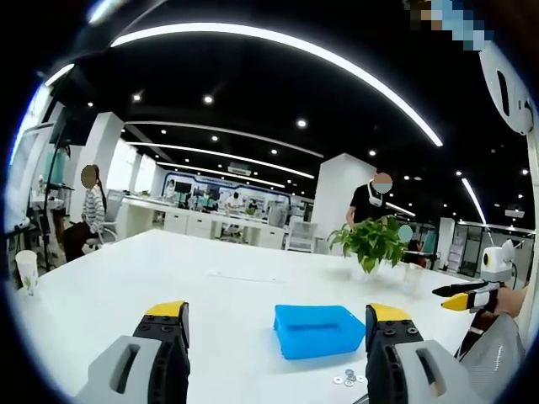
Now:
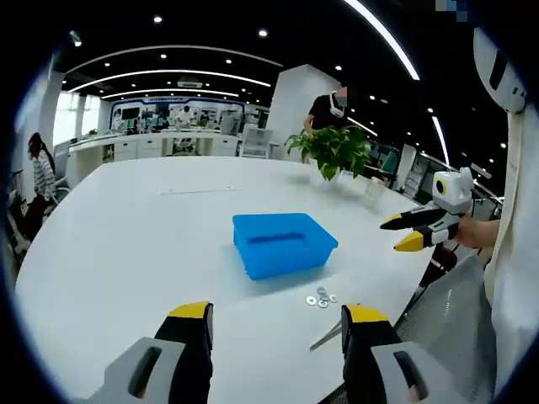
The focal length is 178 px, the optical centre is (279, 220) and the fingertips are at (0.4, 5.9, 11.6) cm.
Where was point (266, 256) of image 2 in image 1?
[303, 341]
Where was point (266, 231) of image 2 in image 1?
[305, 321]
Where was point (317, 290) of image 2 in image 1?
[345, 372]
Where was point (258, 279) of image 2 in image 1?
[293, 360]
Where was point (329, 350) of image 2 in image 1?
out of view
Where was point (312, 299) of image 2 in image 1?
[339, 378]
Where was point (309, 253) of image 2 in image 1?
[342, 340]
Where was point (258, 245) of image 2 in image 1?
[297, 331]
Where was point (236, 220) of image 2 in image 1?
[277, 309]
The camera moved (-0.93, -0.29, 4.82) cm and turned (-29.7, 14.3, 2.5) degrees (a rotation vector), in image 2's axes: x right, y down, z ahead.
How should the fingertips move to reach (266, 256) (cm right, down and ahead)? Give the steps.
Match in image 1: (303, 341)
Lens distortion: too large to triangulate
Depth by eye ≈ 24.5 cm
Right of the camera = (x − centre x) × depth ÷ focal length = (266 − 279) × 24.5 ÷ 178 = -1.8 cm
Down from the camera = (y − centre y) × depth ÷ focal length = (256 − 220) × 24.5 ÷ 178 = 5.0 cm
Offset = (right, down, depth) − fingertips = (-1.8, 5.0, 24.5) − (0.4, 5.9, 11.6) = (-2.2, -0.9, 12.9) cm
Between the fingers? no
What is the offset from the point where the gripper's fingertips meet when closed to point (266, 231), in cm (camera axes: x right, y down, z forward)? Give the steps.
Match in image 1: (305, 321)
Lens distortion: too large to triangulate
Depth by eye ≈ 36.2 cm
Right of the camera ≈ -2.7 cm
Down from the camera ≈ 2.4 cm
Offset = (right, down, depth) − fingertips = (-2.7, 2.4, 36.2) − (0.4, 5.9, 11.6) = (-3.1, -3.5, 24.6) cm
Between the fingers? no
